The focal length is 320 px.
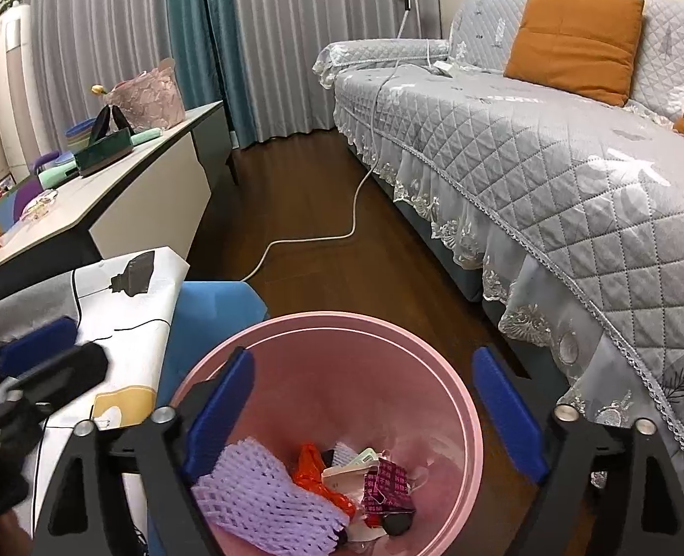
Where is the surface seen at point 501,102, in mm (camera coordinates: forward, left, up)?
(377, -237, 266)

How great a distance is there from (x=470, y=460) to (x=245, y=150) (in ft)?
6.938

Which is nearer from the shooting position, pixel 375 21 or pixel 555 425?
pixel 555 425

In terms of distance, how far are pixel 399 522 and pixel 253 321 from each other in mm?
331

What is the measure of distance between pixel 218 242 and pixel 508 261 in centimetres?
89.1

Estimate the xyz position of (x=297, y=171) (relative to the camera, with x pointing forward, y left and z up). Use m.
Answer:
(1.423, 0.215, 0.499)

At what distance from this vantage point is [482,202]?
16.35 inches

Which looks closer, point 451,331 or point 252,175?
point 451,331

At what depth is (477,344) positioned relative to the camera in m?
0.564

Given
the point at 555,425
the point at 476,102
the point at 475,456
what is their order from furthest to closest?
the point at 476,102 → the point at 475,456 → the point at 555,425

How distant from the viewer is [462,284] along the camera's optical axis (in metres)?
0.577

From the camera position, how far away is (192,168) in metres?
0.726

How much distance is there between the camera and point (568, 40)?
540 millimetres

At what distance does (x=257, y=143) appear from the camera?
197.5cm

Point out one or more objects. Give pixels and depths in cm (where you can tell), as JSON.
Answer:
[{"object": "orange wrapper", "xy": [312, 471], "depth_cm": 33.4}, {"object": "grey quilted sofa", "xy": [594, 164], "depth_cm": 21.2}, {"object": "purple foam net", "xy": [266, 512]}, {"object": "blue sheet", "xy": [220, 302], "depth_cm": 38.7}, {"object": "white cable", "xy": [312, 240]}, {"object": "pink waste bin", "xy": [333, 320], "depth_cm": 29.4}]

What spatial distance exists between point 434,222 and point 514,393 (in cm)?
54.9

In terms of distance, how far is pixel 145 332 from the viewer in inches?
9.08

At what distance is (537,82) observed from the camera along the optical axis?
70.0 cm
